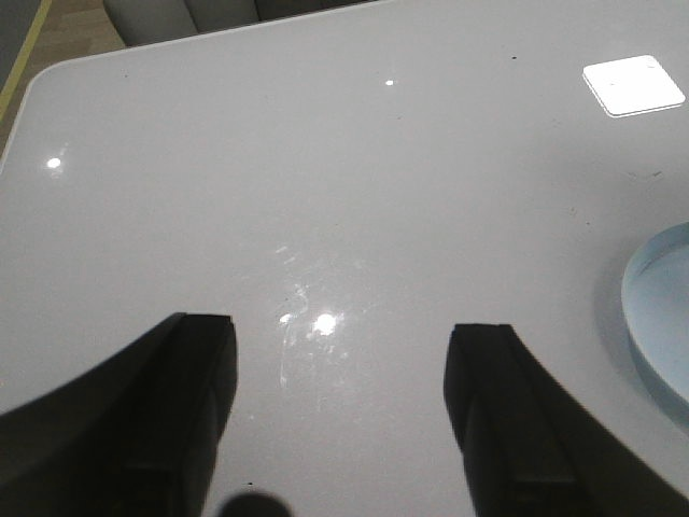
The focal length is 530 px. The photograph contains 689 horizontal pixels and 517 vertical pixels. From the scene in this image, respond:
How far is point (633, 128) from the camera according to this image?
0.538 m

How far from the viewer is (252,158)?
583mm

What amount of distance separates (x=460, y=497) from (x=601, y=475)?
0.322 metres

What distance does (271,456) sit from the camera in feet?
1.275

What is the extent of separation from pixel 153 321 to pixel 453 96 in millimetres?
399

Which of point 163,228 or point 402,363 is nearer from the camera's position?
point 402,363

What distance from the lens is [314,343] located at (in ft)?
1.440

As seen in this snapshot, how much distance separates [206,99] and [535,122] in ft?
1.280

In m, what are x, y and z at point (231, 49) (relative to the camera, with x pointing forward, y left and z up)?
(0.720, 0.154, 0.252)

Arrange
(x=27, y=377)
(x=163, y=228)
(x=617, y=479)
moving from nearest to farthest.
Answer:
1. (x=617, y=479)
2. (x=27, y=377)
3. (x=163, y=228)

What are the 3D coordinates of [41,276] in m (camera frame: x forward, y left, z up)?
(0.519, 0.296, -0.041)

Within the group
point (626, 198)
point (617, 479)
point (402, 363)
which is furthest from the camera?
point (626, 198)

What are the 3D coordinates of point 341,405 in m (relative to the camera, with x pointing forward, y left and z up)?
(0.404, 0.003, -0.131)

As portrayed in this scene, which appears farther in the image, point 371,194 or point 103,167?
point 103,167

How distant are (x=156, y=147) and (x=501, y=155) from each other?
386 millimetres

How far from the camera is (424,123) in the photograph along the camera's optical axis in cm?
58.3

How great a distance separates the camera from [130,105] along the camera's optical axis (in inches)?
26.36

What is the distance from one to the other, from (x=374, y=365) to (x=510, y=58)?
41.7 centimetres

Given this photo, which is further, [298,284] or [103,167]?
[103,167]

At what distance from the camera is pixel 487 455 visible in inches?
3.36

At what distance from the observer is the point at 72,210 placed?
56.8cm

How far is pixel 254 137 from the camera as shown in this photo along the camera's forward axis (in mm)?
605

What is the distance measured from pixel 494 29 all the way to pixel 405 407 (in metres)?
0.497
